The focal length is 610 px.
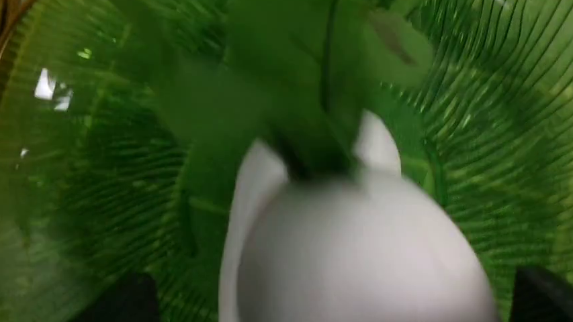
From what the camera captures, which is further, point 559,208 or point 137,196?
point 137,196

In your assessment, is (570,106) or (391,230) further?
(570,106)

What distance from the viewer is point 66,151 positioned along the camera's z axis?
0.241 m

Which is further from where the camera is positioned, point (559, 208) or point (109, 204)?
point (109, 204)

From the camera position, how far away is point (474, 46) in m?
0.213

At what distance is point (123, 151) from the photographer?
247 millimetres

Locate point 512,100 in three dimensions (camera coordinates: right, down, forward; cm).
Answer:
(7.9, -2.1, 20.9)

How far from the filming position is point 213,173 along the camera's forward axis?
240 millimetres

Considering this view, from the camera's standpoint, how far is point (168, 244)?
0.239 meters

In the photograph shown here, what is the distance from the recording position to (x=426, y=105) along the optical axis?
0.221 meters

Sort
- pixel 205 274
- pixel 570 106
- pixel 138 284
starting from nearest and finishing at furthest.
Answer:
pixel 138 284 → pixel 570 106 → pixel 205 274

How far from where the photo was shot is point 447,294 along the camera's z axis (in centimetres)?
11.3

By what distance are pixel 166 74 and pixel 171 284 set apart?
8.3 centimetres

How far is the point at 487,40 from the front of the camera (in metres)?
0.211

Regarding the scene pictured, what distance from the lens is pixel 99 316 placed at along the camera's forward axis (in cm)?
9.8

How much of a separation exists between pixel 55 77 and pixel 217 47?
6.2cm

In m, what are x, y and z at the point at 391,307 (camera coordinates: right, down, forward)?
(0.019, 0.027, 0.111)

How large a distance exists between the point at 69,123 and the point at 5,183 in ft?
0.105

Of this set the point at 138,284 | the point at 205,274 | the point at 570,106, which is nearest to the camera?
the point at 138,284

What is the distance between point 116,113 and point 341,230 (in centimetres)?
15.1

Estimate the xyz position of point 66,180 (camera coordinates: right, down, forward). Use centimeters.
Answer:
(-8.5, 0.7, 24.1)

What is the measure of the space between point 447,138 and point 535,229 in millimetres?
43
